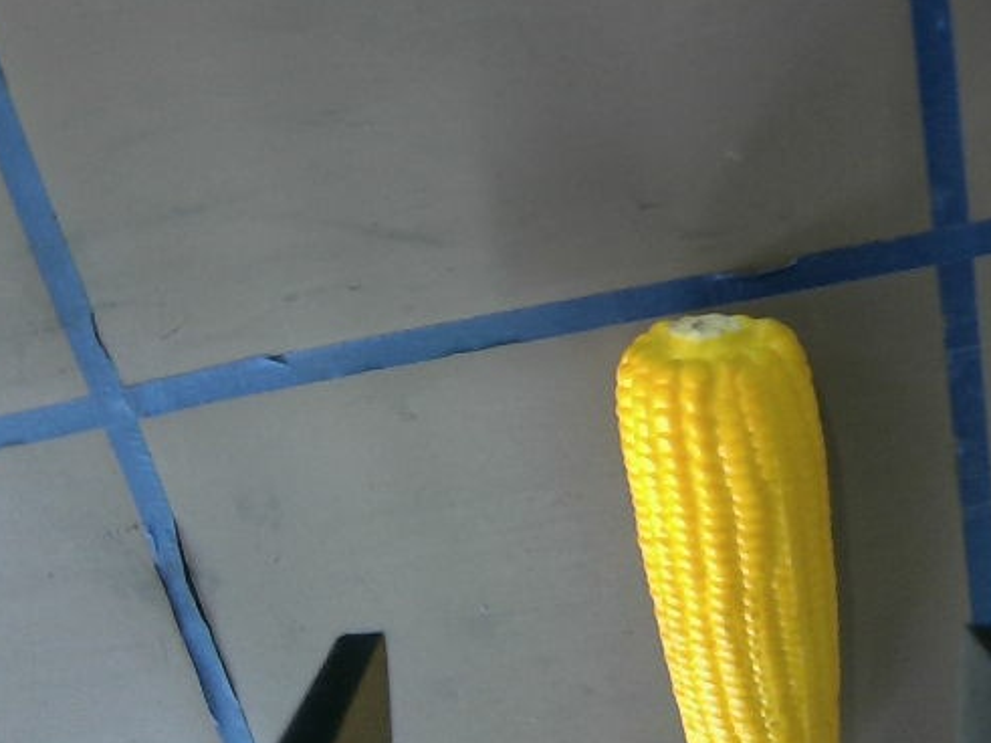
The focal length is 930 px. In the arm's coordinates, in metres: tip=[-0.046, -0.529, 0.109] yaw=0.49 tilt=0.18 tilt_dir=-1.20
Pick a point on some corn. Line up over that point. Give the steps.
Corn: at (719, 418)
Going straight down, the gripper lands at: (650, 469)
Offset right in the image ≈ 0.016 m
Offset up in the image ≈ 0.015 m
Image right, in the arm's axes = (cos(yaw), sin(yaw)) = (cos(0.49), sin(0.49)) = (0.882, 0.471)
Image up, in the arm's axes = (-sin(yaw), cos(yaw)) = (-0.471, 0.882)
Move = offset right × image right + offset up × image up = 0.016 × (0.882, 0.471) + 0.015 × (-0.471, 0.882) = (0.007, 0.021) m
Target = tip + move = (-0.046, -0.529) + (0.007, 0.021) = (-0.039, -0.508) m
Distance to move = √(0.007² + 0.021²) = 0.022 m
Already lined up (within 0.02 m)? 0.022 ≥ 0.02, so no
